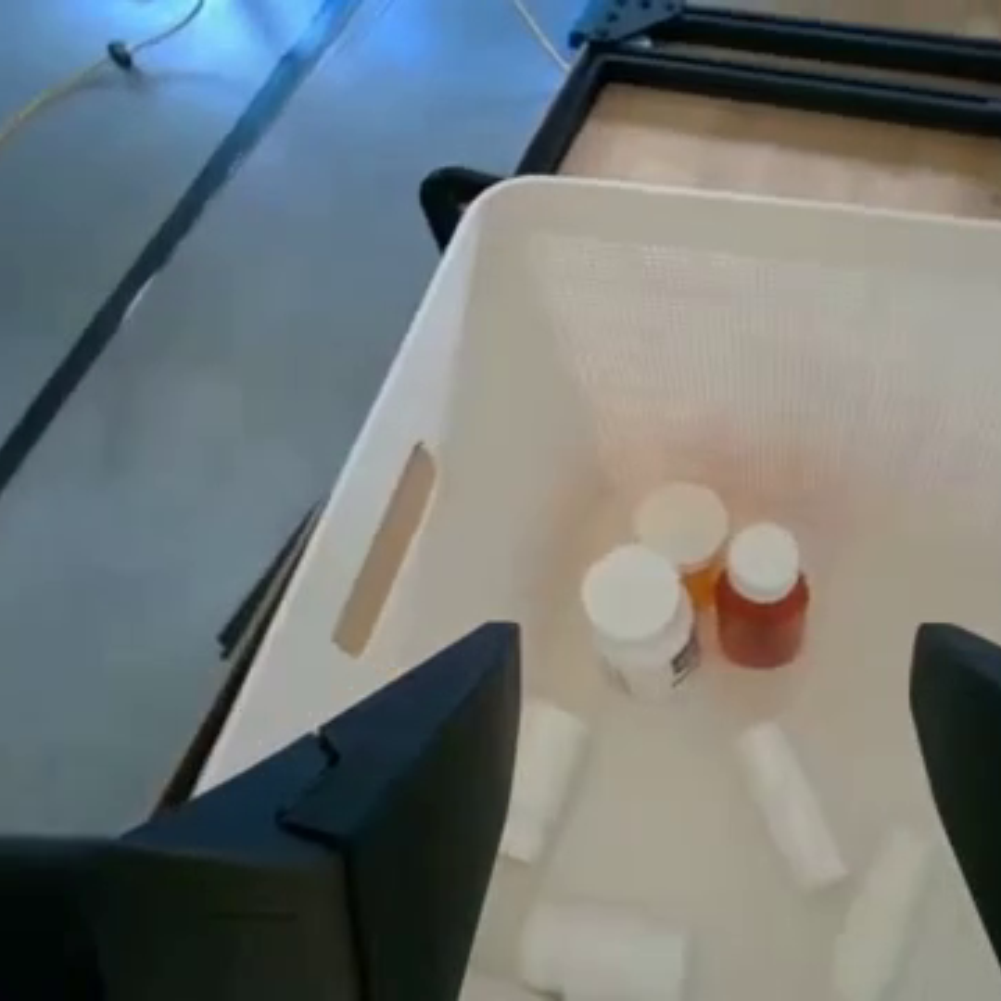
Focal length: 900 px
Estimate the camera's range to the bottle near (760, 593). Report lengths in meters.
0.383 meters

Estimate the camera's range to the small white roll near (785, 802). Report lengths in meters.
0.421 meters

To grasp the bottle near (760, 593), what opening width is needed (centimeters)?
4.0 centimeters

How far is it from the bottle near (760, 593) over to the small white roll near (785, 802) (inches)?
4.3 inches

